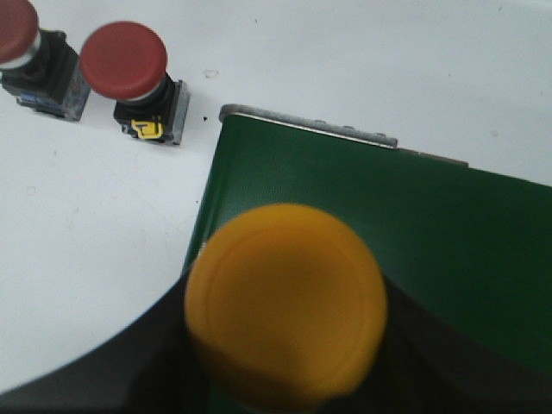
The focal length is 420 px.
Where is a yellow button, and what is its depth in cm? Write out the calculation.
Position in the image: (286, 302)
Edge pixels: (197, 349), (377, 265)
Size in the image = sqrt((377 - 197)^2 + (349 - 265)^2) = 199 px
Actual size: about 4.2 cm
Depth = focal length * actual size / size in the image = 420 * 4.2 / 199 = 8.9 cm
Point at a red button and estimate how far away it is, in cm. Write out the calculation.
Position in the image: (123, 56)
Edge pixels: (80, 60), (166, 60)
Size in the image = 166 - 80 = 86 px
Actual size: about 3.7 cm
Depth = focal length * actual size / size in the image = 420 * 3.7 / 86 = 18.1 cm
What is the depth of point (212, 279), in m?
0.089
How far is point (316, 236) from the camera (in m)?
0.092
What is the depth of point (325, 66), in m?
0.272
